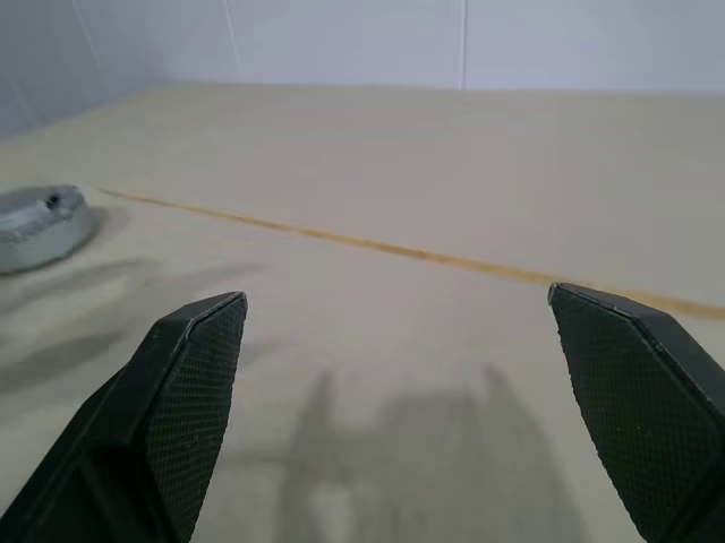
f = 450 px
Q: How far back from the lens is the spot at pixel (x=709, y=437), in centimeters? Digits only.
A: 5.8
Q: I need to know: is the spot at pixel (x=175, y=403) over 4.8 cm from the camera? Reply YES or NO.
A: YES
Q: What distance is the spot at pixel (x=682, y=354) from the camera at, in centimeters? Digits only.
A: 6.6
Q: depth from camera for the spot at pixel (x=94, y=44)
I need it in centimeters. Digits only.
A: 94.1
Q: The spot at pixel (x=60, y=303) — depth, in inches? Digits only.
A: 12.0
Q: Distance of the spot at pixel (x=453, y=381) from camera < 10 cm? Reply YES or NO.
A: NO
